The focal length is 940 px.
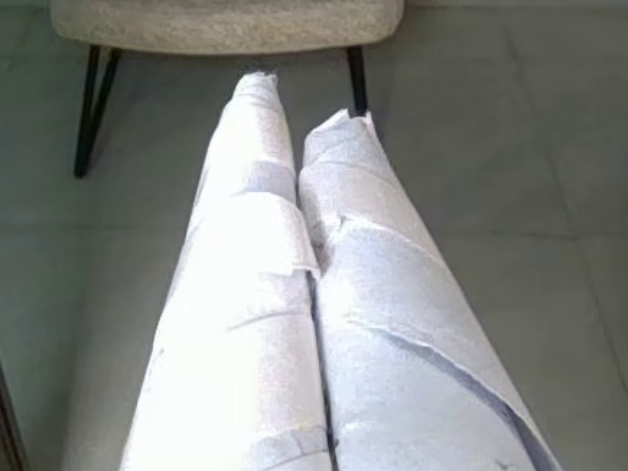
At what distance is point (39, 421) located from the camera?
1.493 metres

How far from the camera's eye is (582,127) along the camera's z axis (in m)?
2.016

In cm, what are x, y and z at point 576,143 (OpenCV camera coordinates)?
(52.6, -18.5, 197.9)

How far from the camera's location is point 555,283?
5.639 feet

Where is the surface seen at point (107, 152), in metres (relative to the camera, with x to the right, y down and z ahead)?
(-0.438, -0.172, 1.950)

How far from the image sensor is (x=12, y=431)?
1.165m

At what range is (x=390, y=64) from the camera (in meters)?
2.159

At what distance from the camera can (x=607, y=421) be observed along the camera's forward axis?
5.005 feet

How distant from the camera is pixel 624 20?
2.279 m

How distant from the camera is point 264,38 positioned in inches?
66.18

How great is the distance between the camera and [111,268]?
1.729m

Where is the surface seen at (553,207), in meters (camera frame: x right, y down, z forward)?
(0.449, -0.052, 1.852)
